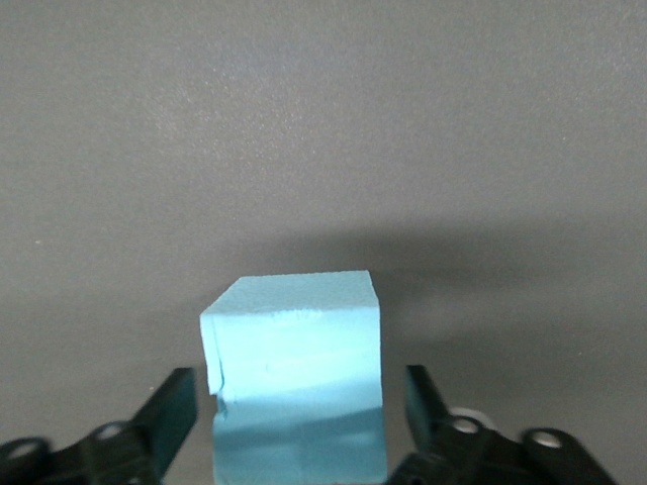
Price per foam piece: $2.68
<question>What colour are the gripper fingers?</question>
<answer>The gripper fingers are black.</answer>
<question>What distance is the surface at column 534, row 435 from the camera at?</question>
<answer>101 mm</answer>
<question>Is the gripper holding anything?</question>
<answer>No, nothing yet</answer>
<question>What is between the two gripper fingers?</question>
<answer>Block</answer>
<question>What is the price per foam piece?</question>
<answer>$2.68 per piece</answer>
